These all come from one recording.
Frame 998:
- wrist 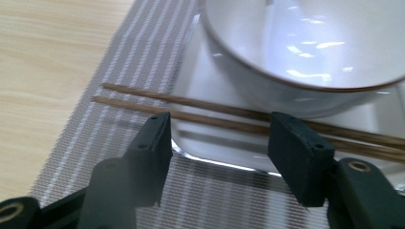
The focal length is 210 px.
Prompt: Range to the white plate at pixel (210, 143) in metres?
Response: 0.143 metres.

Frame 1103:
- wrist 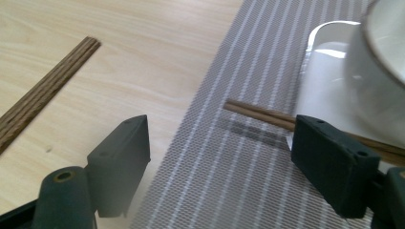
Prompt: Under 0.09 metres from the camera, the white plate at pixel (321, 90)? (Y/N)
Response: N.

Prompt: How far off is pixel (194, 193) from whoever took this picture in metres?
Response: 0.143 metres.

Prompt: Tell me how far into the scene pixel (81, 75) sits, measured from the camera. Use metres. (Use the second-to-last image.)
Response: 0.179 metres.

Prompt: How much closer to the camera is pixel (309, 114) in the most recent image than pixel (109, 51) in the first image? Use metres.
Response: 0.026 metres.

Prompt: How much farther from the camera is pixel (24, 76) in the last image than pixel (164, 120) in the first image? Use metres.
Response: 0.118 metres.

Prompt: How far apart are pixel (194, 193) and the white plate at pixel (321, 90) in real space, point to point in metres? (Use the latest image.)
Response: 0.133 metres.

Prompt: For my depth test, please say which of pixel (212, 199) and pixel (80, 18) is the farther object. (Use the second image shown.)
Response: Pixel (80, 18).

